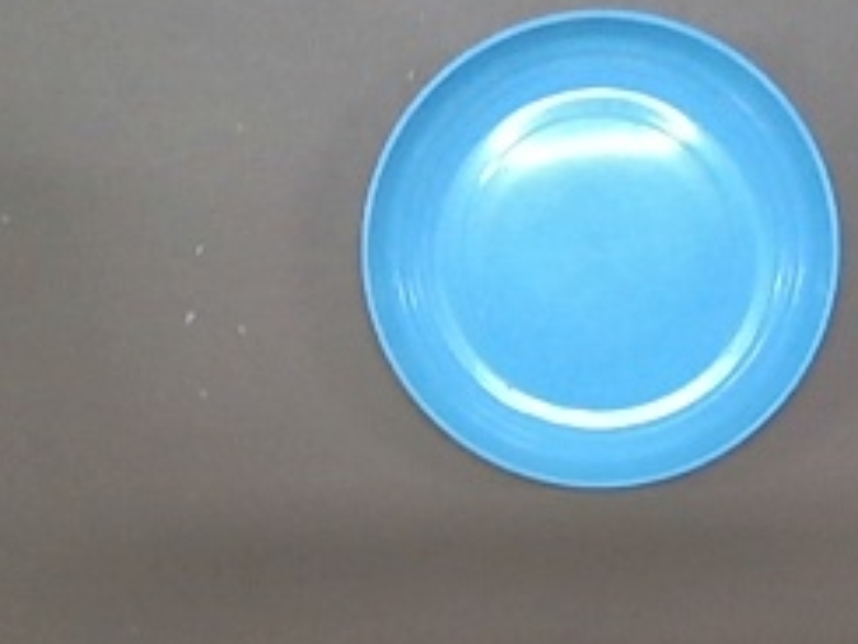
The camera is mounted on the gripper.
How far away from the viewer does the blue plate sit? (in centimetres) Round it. It's about 58 centimeters away.
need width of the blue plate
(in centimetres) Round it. 20 centimeters wide.
